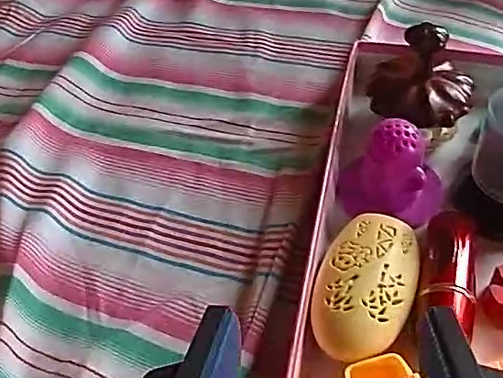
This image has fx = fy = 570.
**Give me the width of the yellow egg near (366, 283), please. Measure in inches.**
approximately 1.7 inches

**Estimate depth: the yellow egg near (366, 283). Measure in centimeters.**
approximately 22.9 centimeters

